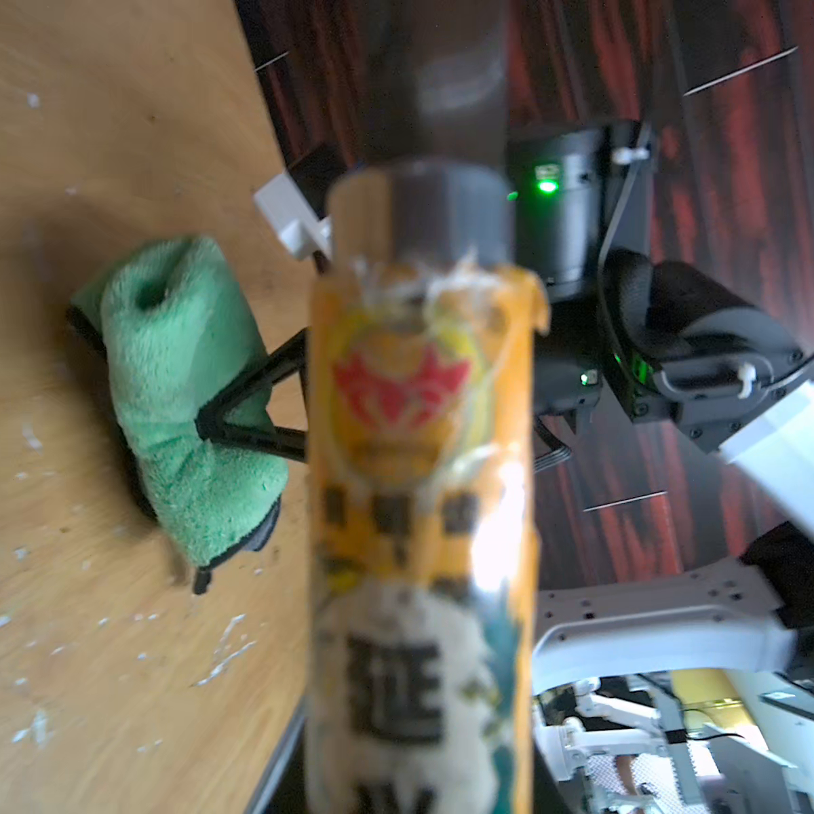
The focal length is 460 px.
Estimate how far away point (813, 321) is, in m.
0.563
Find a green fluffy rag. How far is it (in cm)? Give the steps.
Location: (184, 380)
Endpoints: (140, 249), (252, 551)
Size in the image = √((252 - 140)² + (551 - 249)²) = 322 px
True size ≈ 15.6 cm
Distance = focal length · true size / size in the image = 460 · 15.6 / 322 = 22.3 cm
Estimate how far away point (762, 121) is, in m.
0.528
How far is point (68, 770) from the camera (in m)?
0.186
